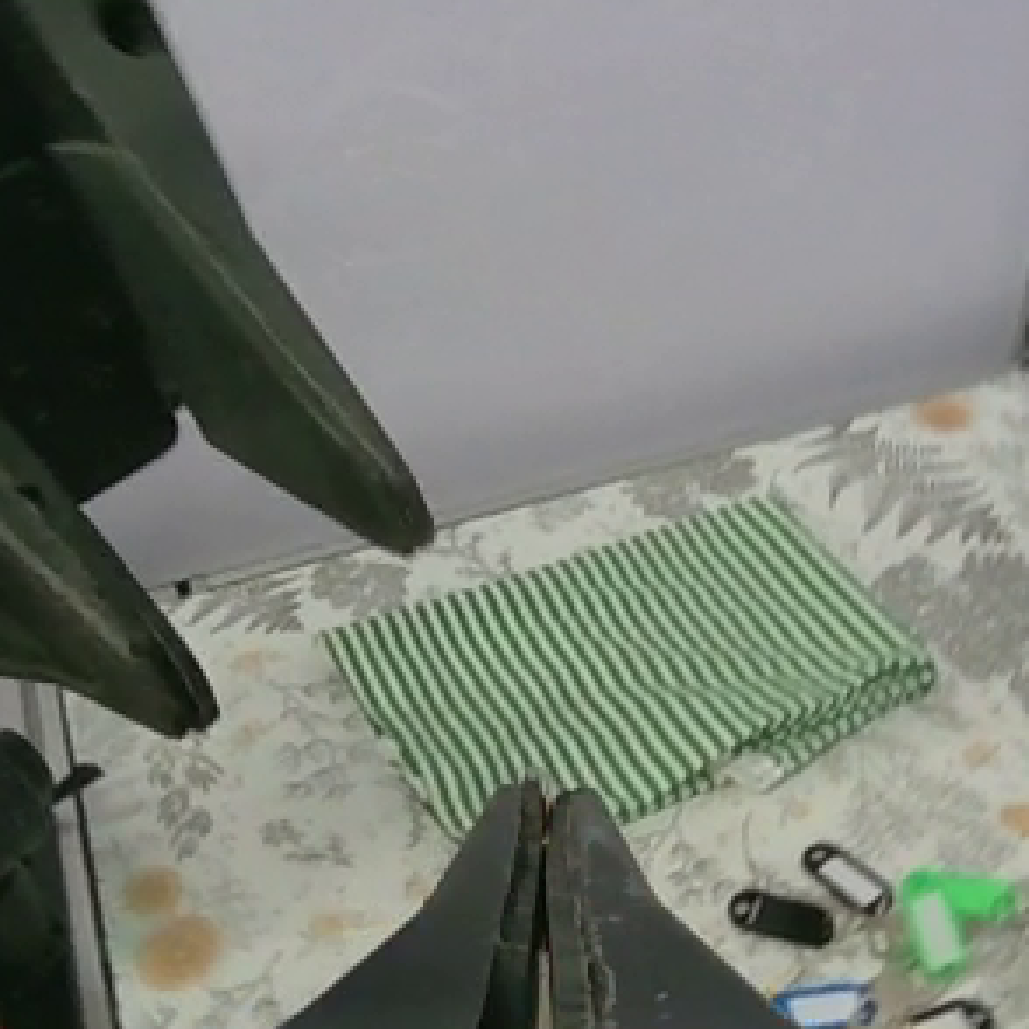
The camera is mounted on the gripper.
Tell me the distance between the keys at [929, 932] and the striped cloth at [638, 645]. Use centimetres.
22.7 centimetres.

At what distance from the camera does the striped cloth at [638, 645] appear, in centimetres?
74.1 centimetres.

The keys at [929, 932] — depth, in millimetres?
589 millimetres.

